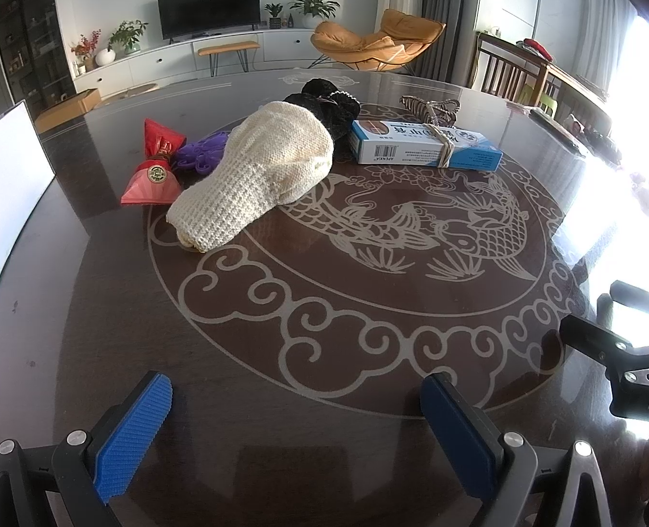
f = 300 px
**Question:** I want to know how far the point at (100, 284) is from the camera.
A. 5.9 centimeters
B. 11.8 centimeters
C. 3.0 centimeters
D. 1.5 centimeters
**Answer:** B

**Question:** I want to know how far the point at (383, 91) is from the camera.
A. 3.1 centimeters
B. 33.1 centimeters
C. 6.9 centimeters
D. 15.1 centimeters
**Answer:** B

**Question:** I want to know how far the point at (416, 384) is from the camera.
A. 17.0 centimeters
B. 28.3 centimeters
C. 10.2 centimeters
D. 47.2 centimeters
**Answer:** C

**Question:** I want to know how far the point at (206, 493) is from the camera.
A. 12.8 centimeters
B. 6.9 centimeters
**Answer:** B

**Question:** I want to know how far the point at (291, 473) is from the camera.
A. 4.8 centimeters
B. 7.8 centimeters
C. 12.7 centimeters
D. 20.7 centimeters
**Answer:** B

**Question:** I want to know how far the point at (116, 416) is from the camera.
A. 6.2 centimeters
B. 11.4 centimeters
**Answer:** A

